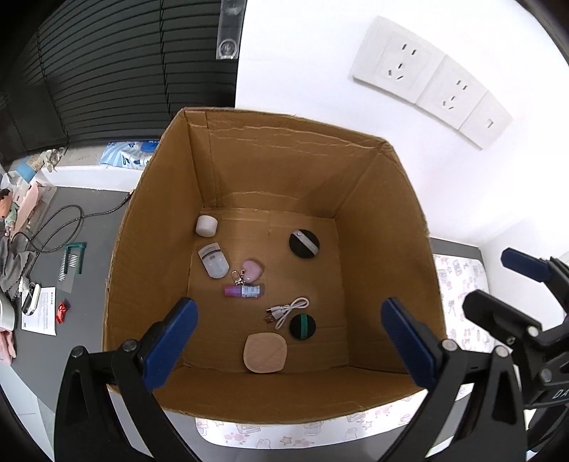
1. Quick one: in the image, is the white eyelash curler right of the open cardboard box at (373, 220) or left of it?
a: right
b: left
b
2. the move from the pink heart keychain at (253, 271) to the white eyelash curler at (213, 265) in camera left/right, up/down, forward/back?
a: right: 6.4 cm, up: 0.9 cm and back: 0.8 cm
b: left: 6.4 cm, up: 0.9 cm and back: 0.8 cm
b
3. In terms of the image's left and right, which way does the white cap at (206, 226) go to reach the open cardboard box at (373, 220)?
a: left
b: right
b
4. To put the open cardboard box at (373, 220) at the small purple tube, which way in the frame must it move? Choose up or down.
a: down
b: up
a
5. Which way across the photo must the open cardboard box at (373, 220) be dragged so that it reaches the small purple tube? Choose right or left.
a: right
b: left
b
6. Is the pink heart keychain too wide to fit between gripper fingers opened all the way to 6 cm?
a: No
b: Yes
a
